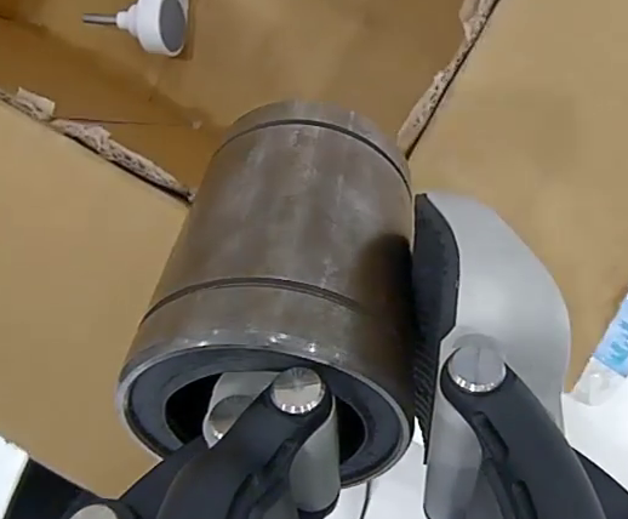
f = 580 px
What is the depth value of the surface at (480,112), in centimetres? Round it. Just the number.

23

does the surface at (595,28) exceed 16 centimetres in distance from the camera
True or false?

True

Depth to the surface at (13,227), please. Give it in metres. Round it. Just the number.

0.27

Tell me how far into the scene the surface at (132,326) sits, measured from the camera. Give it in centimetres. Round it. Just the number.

27

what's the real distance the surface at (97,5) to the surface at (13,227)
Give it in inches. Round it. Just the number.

8

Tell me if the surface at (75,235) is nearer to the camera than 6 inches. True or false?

False

